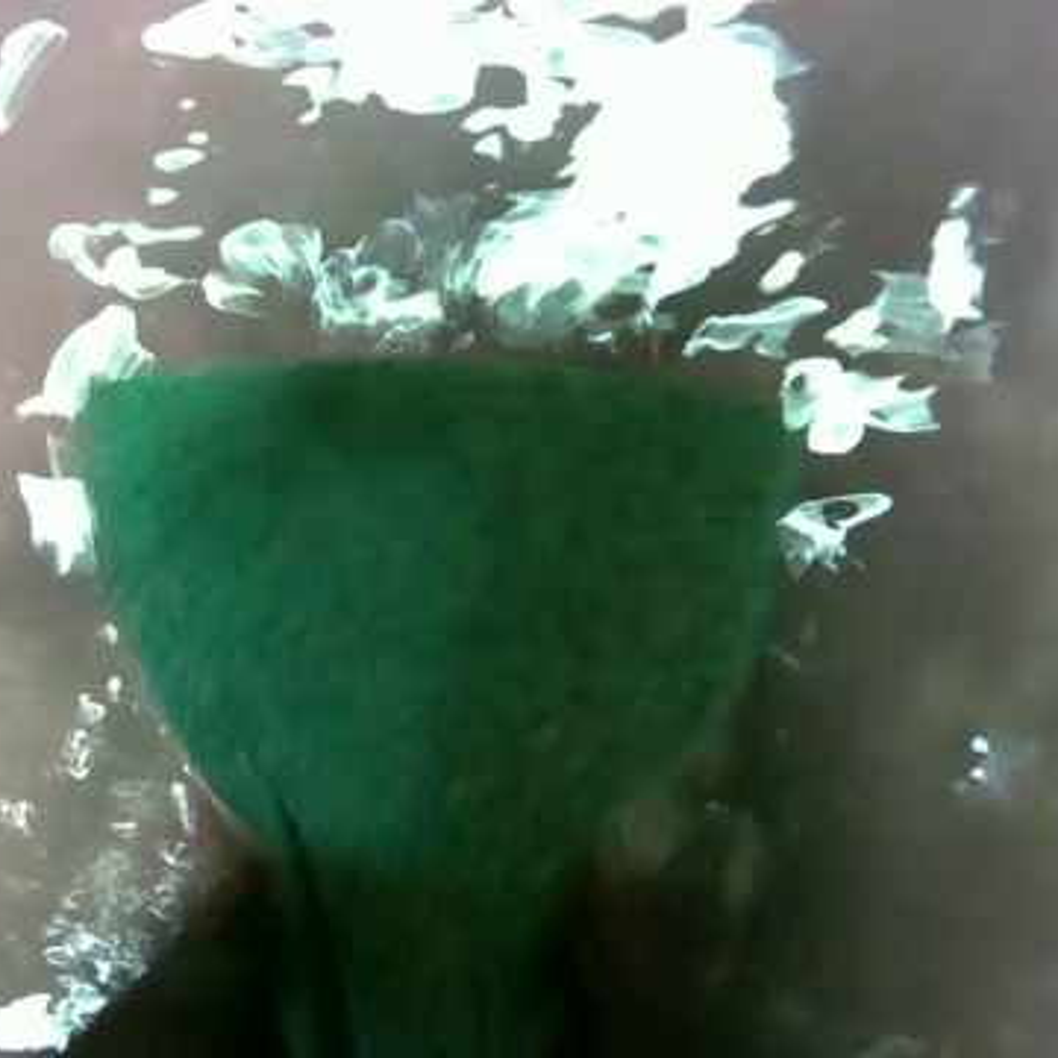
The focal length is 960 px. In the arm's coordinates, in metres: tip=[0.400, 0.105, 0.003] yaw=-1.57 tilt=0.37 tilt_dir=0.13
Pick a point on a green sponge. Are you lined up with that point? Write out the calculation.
Green sponge: at (439, 548)
Where the gripper would land: (412, 875)
Gap right in the image: about 0.002 m
Gap up in the image: about 0.032 m
Image right, in the arm's axes = (cos(yaw), sin(yaw)) = (cos(-1.57), sin(-1.57)) = (0.001, -1.000)
Image up, in the arm's axes = (-sin(yaw), cos(yaw)) = (1.000, 0.001)
Move = gap right * image right + gap up * image up = 0.002 * (0.001, -1.000) + 0.032 * (1.000, 0.001) = (0.032, -0.002) m
Target = tip + move = (0.400, 0.105) + (0.032, -0.002) = (0.432, 0.103) m
Length of the move = sqrt(0.032^2 + (-0.002)^2) = 0.032 m
Lined up (within 0.02 m)? 0.032 >= 0.02, so no
